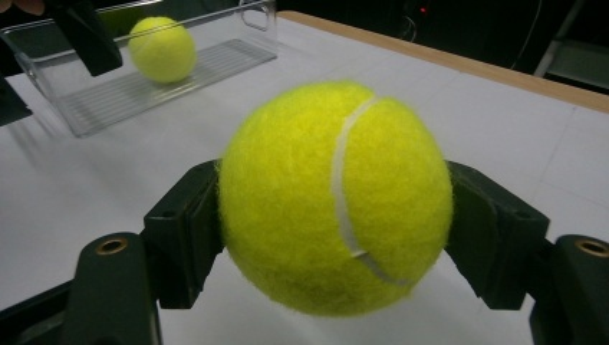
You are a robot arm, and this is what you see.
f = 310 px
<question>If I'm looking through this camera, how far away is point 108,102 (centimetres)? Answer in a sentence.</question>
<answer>Point 108,102 has a depth from the camera of 27.8cm.</answer>
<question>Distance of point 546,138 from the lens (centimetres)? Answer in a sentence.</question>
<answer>Relative to the camera, point 546,138 sits at a depth of 27.9cm.</answer>
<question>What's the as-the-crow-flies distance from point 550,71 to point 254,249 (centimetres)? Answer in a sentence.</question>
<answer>The vector from point 550,71 to point 254,249 has a length of 168.6cm.</answer>
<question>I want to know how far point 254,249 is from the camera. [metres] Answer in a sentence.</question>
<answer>The range from the camera to point 254,249 is 0.073m.</answer>
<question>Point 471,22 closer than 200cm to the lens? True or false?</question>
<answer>True.</answer>
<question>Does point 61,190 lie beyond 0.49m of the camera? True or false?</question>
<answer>False.</answer>
